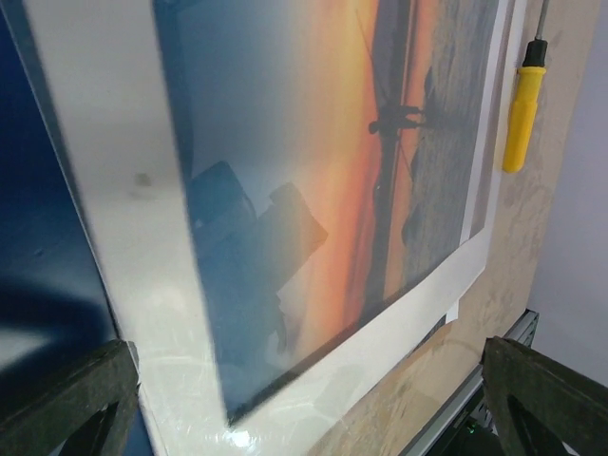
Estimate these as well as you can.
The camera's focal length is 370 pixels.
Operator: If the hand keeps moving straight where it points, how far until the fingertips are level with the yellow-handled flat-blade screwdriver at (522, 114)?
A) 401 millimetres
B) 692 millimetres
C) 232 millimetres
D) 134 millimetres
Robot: C) 232 millimetres
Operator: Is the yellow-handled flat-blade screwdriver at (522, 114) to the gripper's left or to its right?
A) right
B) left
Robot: A) right
